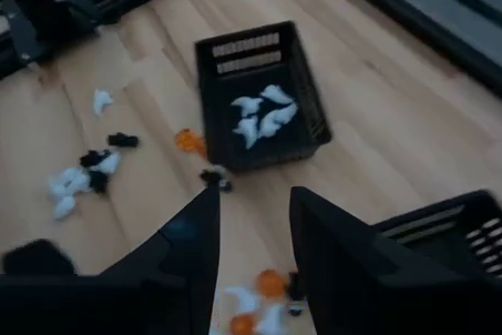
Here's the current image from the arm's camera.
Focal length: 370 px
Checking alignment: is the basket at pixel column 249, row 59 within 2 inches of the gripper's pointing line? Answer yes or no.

Yes

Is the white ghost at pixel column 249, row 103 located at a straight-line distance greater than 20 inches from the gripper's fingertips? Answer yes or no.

No

